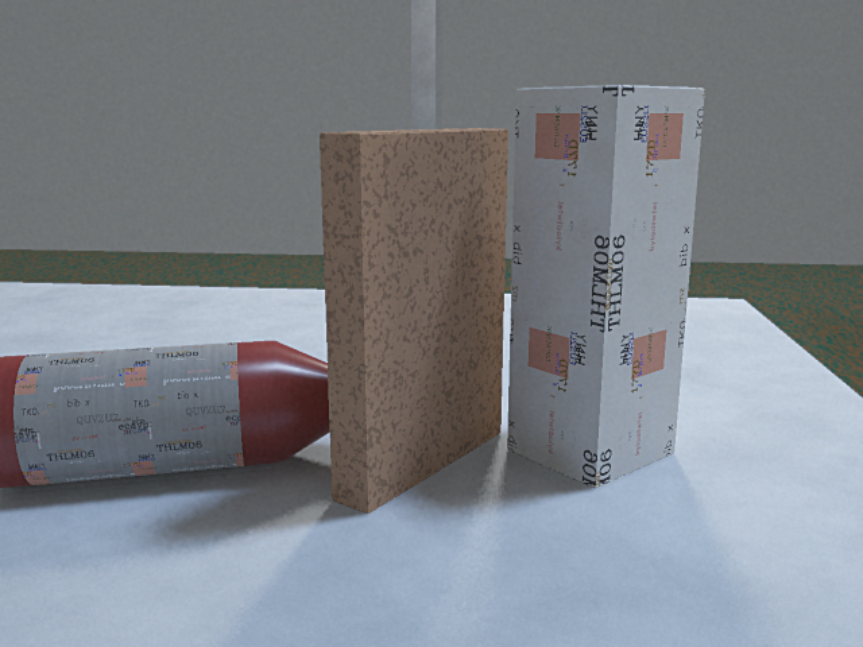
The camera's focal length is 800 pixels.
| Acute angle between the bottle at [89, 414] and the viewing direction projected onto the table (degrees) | 77° |
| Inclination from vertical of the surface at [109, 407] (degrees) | 25° |
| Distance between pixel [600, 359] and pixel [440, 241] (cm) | 9.7 centimeters |
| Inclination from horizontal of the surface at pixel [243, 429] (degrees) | 87° |
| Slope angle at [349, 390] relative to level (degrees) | 90° |
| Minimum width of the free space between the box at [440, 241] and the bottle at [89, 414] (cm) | 0.8 centimeters |
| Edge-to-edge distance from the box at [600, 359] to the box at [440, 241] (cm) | 1.5 centimeters |
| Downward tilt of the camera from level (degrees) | 15° |
